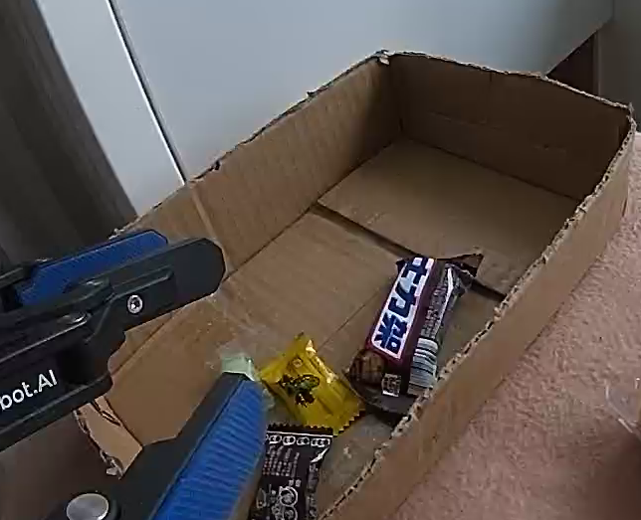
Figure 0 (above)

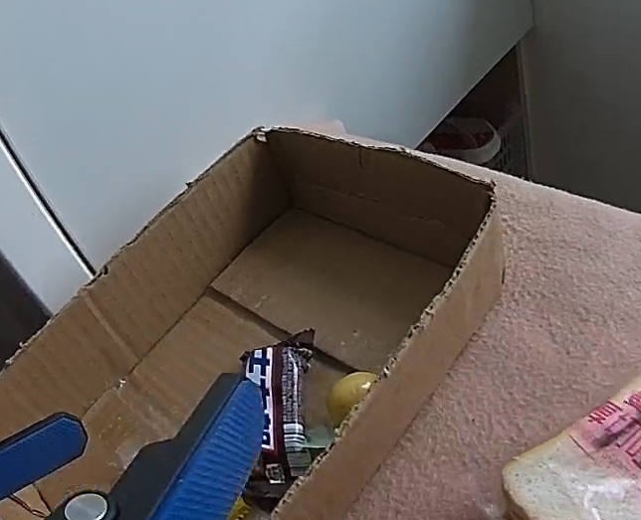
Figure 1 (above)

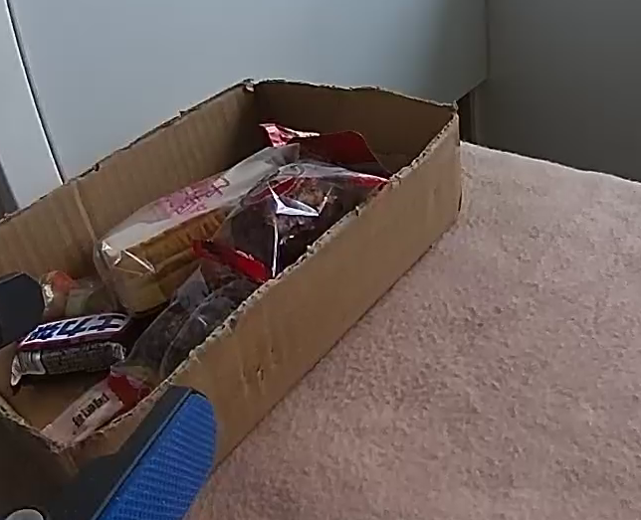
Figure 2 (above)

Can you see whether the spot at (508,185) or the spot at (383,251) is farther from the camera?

spot at (508,185)

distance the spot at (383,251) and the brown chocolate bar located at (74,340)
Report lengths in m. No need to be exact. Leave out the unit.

0.15

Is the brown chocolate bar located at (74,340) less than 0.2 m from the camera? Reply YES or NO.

NO

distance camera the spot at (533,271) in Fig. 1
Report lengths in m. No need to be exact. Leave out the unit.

0.31

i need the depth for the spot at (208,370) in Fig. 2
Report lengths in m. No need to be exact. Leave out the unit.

0.21

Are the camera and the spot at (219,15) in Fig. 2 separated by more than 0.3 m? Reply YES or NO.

YES

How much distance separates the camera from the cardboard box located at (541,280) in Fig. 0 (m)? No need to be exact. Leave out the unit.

0.22

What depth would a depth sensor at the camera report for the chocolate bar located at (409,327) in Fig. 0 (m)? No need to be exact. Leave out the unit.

0.25

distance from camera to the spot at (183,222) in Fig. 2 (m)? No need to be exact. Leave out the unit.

0.28

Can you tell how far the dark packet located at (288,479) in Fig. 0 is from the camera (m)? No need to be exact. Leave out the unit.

0.23

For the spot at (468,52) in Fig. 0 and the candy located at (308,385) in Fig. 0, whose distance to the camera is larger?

spot at (468,52) in Fig. 0

